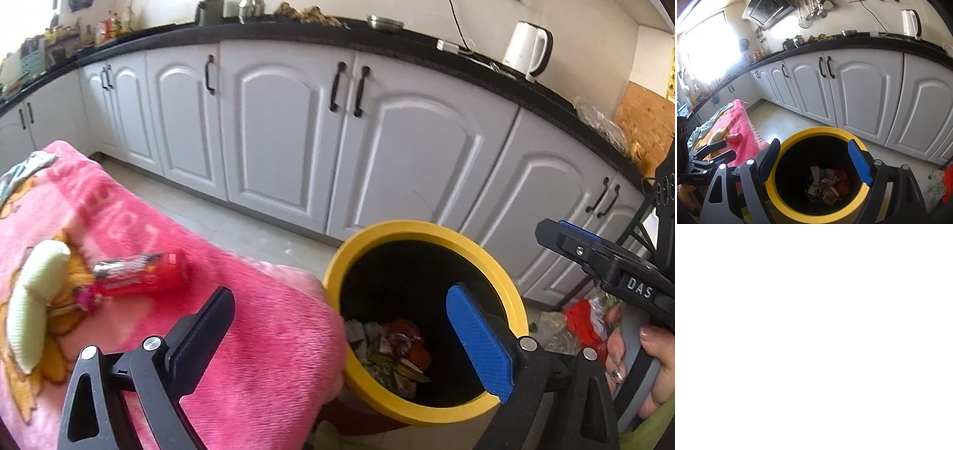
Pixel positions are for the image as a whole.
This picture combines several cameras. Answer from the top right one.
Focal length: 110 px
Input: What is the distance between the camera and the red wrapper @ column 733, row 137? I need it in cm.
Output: 27 cm
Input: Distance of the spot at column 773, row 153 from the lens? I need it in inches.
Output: 4 in
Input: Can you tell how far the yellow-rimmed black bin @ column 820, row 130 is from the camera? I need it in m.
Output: 0.32 m
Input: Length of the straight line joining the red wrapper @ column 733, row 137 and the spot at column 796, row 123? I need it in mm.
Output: 906 mm
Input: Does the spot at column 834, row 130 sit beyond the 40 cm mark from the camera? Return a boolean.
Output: false
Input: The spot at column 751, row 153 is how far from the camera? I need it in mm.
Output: 237 mm
